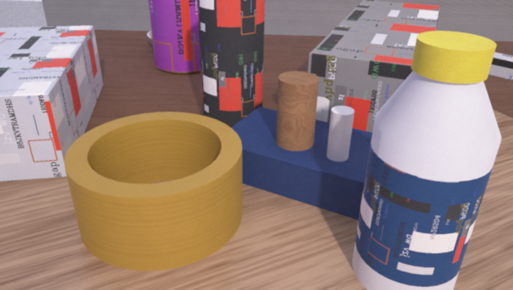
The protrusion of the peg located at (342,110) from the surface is 3.3 centimetres.
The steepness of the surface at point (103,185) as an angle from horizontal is 0°.
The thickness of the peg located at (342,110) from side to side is 1.4 centimetres.
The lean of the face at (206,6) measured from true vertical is 0°.
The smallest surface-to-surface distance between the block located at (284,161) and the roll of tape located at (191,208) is 0.4 centimetres.
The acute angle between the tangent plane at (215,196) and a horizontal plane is 90°.
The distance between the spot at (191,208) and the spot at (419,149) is 11.3 centimetres.
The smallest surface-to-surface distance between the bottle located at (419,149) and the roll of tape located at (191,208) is 6.9 centimetres.
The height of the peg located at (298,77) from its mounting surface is 4.7 centimetres.
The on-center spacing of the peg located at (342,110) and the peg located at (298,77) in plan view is 3.3 centimetres.
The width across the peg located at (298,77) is 2.6 centimetres.
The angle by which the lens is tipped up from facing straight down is 61°.
